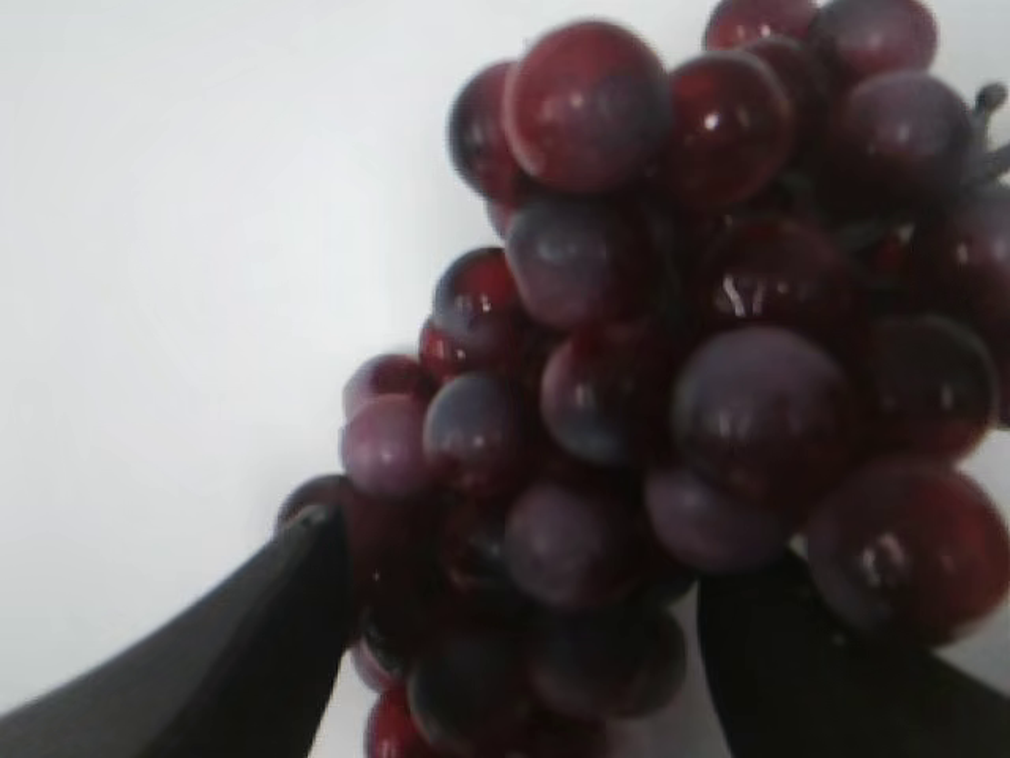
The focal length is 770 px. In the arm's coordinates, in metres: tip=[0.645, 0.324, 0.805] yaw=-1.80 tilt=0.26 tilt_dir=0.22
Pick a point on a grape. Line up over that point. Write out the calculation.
Grape: pixel (909, 544)
Where the gripper would land: (522, 582)
Offset right in the picture ≈ 0.043 m
Offset up in the picture ≈ 0.021 m
Picture right, in the arm's axes = (cos(yaw), sin(yaw)) = (cos(-1.80), sin(-1.80)) = (-0.227, -0.974)
Picture up, in the arm's axes = (-sin(yaw), cos(yaw)) = (0.974, -0.227)
Move = offset right × picture right + offset up × picture up = 0.043 × (-0.227, -0.974) + 0.021 × (0.974, -0.227) = (0.011, -0.047) m
Goal = tip + move = (0.645, 0.324) + (0.011, -0.047) = (0.656, 0.277) m
Length of the move = √(0.011² + (-0.047)²) = 0.048 m
Lined up before moving (within 0.02 m)? 0.048 ≥ 0.02, so no
